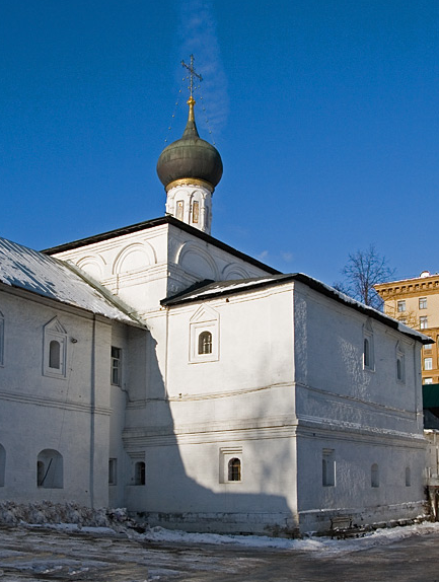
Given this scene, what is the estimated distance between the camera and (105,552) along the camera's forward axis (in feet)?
41.8

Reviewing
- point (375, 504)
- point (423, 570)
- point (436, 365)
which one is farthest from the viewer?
point (436, 365)

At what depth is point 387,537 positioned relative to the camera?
59.1 ft

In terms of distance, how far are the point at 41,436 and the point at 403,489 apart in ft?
36.0

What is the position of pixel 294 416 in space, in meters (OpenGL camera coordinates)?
(1.72, -2.87, -17.56)

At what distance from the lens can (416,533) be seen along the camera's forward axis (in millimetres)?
19390

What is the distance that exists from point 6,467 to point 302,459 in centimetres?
663

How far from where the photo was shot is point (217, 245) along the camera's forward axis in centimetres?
2332

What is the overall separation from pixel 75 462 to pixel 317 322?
22.6 feet

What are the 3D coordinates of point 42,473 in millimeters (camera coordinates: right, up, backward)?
(-4231, -4336, -18171)

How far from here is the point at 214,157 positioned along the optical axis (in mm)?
26174

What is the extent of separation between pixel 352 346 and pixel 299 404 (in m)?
3.75

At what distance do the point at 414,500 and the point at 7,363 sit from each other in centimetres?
1315

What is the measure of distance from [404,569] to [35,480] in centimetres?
902

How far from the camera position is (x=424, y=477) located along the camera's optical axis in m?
24.5

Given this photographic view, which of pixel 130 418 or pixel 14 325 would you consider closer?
pixel 14 325

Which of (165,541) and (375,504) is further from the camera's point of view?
(375,504)

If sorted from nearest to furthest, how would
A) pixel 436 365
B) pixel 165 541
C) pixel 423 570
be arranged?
1. pixel 423 570
2. pixel 165 541
3. pixel 436 365

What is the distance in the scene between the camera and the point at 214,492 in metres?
18.5

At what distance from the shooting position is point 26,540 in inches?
517

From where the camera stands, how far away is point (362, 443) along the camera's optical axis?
20.5 metres

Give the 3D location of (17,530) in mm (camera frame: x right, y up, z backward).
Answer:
(-3833, -4553, -14503)

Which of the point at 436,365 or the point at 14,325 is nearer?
the point at 14,325
